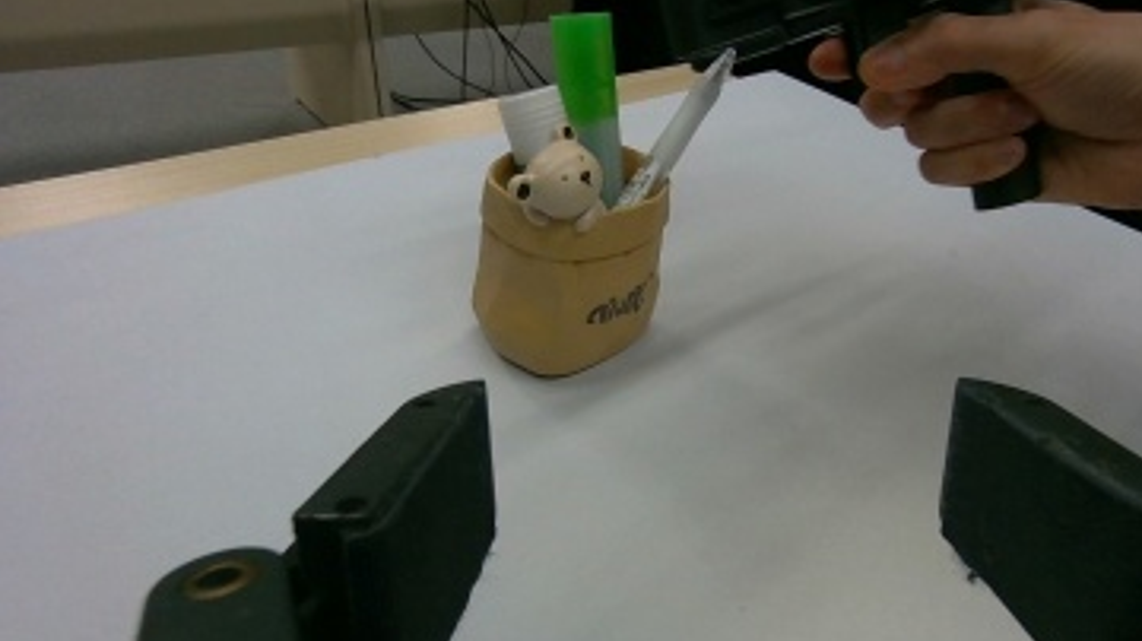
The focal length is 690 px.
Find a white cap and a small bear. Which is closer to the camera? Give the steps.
White cap: pixel (534, 109), depth ≈ 26.9 cm
Small bear: pixel (556, 188), depth ≈ 23.8 cm
Depths: 23.8 < 26.9
Closer to the camera: small bear
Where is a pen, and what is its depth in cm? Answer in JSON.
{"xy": [655, 169], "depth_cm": 28.9}
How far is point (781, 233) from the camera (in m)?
0.426
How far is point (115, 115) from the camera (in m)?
1.811
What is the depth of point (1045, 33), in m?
0.225
